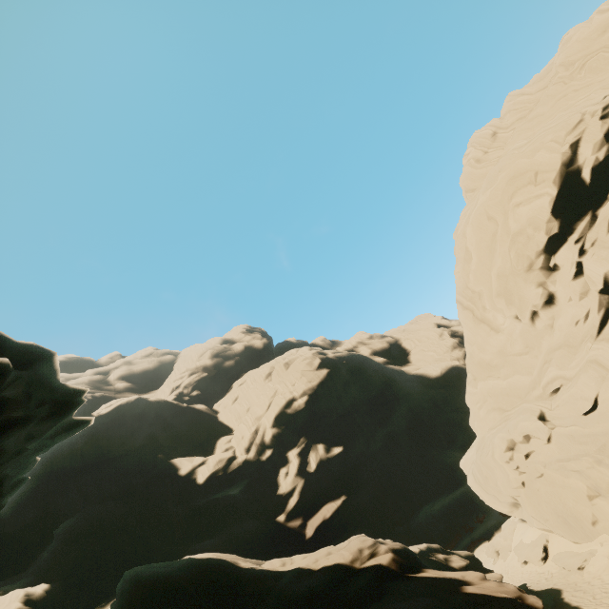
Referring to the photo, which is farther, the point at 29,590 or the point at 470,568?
the point at 29,590

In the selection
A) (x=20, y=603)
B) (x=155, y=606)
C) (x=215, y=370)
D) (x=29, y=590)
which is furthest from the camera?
(x=215, y=370)

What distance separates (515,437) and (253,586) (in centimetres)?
1869

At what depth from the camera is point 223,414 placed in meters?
56.5

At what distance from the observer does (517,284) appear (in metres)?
22.2

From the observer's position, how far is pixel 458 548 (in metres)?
38.8

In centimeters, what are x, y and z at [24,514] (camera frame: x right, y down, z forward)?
(-3690, 2763, 4009)

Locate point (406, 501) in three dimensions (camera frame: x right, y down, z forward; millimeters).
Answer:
(14151, 27315, 42125)

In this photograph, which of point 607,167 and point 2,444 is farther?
point 607,167

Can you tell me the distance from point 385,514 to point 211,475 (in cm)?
2467

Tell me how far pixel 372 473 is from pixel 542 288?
3590 centimetres

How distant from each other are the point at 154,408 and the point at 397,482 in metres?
43.2

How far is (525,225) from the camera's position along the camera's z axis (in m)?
21.1

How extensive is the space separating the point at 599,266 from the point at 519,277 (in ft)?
13.9

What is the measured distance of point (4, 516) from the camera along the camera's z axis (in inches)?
1531

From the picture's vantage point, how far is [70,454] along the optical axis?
47156mm

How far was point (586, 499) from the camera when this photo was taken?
16656 mm

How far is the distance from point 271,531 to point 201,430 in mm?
23444

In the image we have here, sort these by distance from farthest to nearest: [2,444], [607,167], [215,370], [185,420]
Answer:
[215,370]
[185,420]
[607,167]
[2,444]

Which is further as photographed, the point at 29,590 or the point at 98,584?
the point at 98,584

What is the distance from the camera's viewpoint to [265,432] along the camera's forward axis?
47.7m

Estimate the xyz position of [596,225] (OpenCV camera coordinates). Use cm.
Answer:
(1824, -497, 1905)

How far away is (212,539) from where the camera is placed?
35.2 metres
